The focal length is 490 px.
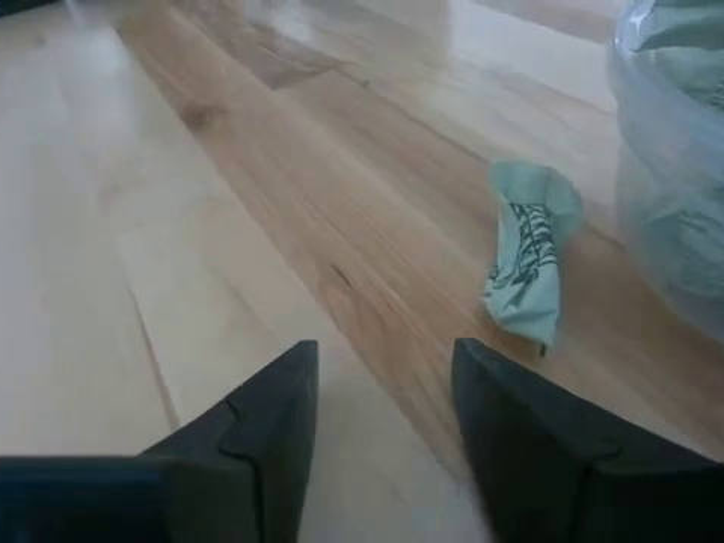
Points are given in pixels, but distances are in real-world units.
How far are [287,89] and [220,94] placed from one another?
0.026m

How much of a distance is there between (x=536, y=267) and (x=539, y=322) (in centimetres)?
1.1

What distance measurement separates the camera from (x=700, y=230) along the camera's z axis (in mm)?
80

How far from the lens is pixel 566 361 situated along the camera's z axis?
0.097 m

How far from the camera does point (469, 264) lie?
4.61 inches

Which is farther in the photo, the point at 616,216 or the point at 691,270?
the point at 616,216

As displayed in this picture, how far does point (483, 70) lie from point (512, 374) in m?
0.136

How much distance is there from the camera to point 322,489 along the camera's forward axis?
0.279 ft

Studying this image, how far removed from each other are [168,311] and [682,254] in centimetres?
10.6

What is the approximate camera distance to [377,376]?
3.92 inches

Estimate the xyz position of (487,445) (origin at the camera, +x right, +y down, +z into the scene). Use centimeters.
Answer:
(2.2, 3.1, 8.8)

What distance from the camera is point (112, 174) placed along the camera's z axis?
0.153 metres

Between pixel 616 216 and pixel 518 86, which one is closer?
pixel 616 216

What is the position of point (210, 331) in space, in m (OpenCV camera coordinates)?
(-0.034, 0.013, 0.109)

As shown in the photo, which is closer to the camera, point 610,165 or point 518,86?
point 610,165

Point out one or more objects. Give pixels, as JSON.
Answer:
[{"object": "clear plastic cup", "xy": [717, 211]}]

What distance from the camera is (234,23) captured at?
0.240 m

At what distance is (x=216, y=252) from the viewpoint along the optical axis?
0.413 ft
